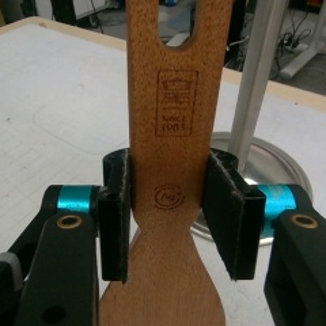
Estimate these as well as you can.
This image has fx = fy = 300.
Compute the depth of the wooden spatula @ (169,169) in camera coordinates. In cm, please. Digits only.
8.9
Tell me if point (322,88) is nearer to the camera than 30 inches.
no
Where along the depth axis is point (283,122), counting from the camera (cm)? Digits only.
36.6
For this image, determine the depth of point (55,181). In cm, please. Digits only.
29.8
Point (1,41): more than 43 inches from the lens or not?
no
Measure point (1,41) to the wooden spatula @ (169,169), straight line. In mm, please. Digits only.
646
